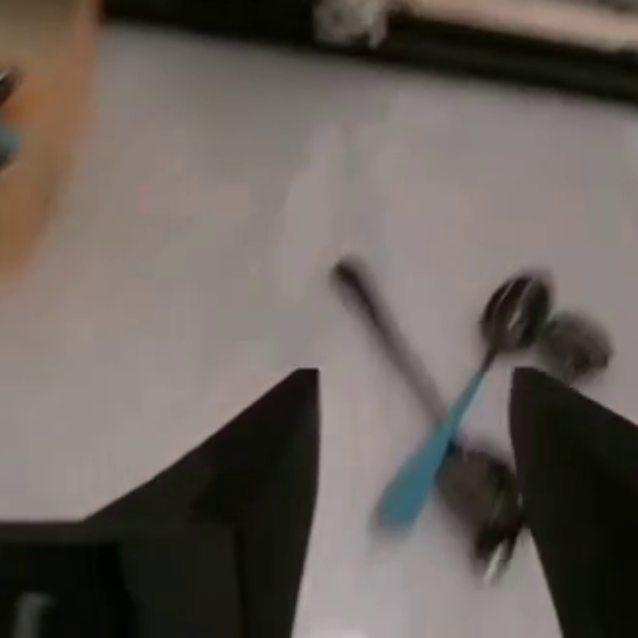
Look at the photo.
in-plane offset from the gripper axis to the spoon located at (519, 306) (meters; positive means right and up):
0.09, -0.08
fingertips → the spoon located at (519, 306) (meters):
0.26
